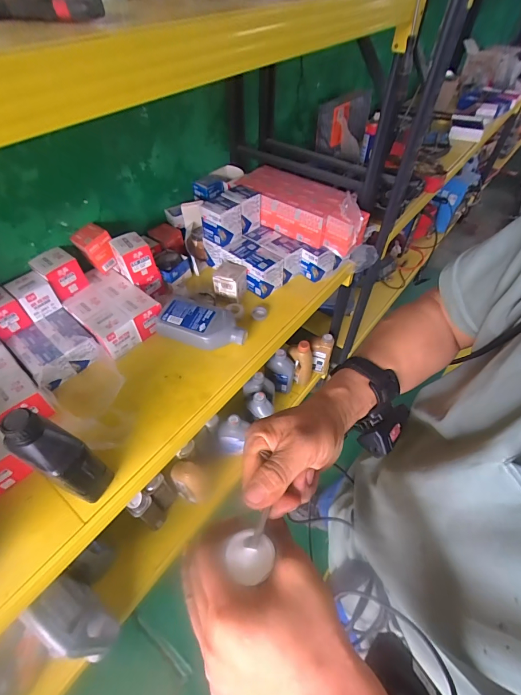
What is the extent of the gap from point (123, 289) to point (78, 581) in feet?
2.478

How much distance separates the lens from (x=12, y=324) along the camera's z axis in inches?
29.73

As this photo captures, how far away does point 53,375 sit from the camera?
716 millimetres

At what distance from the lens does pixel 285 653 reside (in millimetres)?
212

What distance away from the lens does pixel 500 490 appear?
240 mm

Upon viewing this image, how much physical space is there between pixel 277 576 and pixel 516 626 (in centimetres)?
16.0

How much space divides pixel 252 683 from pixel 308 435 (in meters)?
0.160

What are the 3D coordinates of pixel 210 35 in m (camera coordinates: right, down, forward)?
(-0.048, -0.300, 0.327)

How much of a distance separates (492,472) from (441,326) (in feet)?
0.631

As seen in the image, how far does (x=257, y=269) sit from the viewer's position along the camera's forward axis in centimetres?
88.8

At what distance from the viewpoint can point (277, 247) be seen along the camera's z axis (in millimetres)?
936

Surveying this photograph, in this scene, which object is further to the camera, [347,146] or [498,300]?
[347,146]

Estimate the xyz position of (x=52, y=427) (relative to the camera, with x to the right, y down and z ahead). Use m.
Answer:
(-0.313, 0.120, 0.511)

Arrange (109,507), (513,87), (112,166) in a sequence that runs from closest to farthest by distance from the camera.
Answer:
1. (109,507)
2. (112,166)
3. (513,87)

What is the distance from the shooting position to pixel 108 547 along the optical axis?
94.9cm

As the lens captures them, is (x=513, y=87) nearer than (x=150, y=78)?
No

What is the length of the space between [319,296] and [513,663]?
83.9cm

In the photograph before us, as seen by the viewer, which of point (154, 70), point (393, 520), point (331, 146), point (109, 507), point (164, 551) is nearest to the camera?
point (154, 70)

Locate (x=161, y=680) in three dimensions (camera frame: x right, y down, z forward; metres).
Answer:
(-0.312, 1.053, 1.073)

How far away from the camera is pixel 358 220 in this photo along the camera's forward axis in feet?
2.812

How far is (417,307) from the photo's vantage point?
41.0 centimetres

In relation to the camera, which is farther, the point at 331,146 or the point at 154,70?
the point at 331,146
